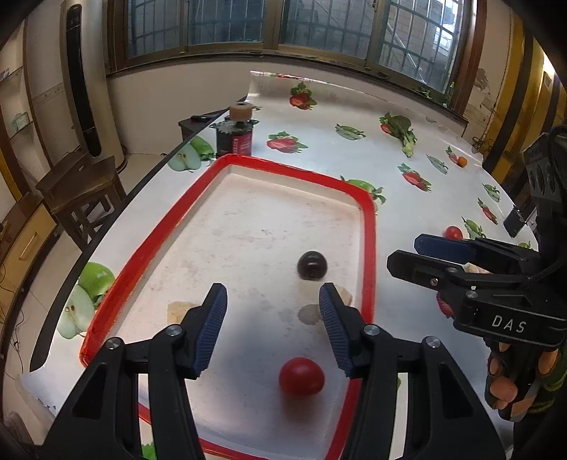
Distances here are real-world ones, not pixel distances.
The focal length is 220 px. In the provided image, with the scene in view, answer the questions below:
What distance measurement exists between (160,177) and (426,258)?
0.983 feet

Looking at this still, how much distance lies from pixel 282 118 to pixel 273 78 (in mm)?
144

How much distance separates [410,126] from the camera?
1.508ft

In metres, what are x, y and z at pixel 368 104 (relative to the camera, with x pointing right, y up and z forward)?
(0.272, 0.364, 0.501)

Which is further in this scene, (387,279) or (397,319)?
(387,279)

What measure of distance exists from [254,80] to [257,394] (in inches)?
25.51

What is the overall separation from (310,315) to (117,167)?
6.704ft

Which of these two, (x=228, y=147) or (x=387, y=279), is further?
(x=228, y=147)

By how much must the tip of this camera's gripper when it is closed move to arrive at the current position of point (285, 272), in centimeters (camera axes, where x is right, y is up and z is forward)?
(1.3, -0.3, 7.4)

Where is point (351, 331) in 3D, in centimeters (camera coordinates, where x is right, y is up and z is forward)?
(3.1, -3.9, 7.5)

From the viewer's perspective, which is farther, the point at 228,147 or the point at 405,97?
the point at 405,97

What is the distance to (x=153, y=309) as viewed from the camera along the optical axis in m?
0.164

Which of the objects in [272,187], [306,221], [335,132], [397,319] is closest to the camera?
[397,319]

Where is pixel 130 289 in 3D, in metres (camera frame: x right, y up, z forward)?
(-0.126, -0.051, 0.160)

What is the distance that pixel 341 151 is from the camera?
1.266ft

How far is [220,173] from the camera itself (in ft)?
0.921

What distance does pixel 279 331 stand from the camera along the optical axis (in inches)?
6.56

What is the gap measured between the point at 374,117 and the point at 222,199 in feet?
1.733

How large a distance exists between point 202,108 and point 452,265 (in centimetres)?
167.0

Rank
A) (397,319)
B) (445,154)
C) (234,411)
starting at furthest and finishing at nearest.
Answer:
1. (445,154)
2. (397,319)
3. (234,411)

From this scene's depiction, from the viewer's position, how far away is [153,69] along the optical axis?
1100 mm

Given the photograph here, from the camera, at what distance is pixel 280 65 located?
104.6cm

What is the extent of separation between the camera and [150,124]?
1.469 metres

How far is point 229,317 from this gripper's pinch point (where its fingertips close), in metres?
0.065

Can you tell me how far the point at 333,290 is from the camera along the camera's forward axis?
0.105 meters

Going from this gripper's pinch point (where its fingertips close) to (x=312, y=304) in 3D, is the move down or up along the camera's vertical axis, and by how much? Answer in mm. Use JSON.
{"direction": "down", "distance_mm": 30}

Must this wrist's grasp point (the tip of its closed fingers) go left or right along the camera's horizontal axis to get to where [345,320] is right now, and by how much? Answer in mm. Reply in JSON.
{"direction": "right", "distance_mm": 31}
